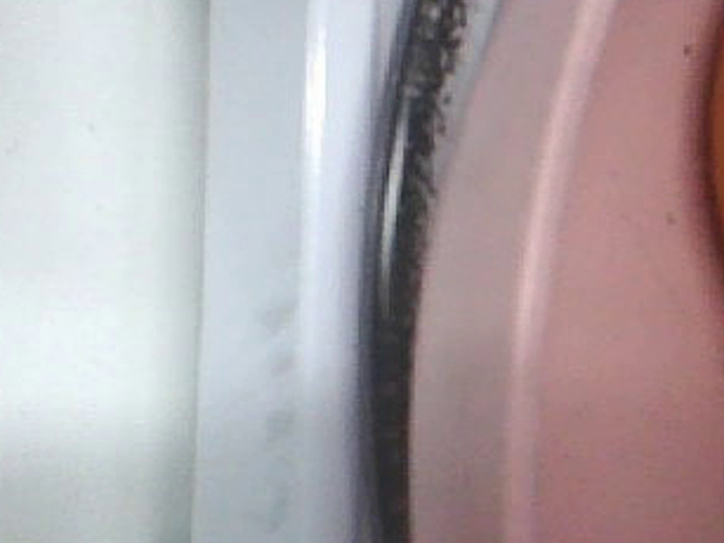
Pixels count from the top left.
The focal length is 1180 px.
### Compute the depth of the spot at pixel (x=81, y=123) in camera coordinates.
164 mm

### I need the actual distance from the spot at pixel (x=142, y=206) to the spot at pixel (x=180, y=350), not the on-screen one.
20 mm

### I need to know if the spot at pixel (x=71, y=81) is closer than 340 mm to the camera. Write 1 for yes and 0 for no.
1

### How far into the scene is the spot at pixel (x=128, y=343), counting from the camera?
165 mm

